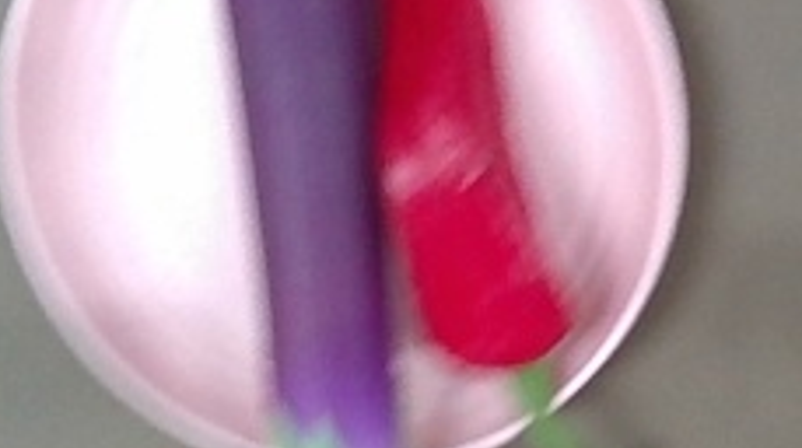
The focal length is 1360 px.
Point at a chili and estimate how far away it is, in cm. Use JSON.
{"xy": [464, 173], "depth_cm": 35.3}
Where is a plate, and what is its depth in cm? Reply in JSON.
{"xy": [120, 173], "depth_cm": 41.1}
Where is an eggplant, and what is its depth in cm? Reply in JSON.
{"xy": [295, 103], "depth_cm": 34.5}
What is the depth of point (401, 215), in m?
0.359
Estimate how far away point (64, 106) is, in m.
0.402
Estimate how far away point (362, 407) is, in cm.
36.0
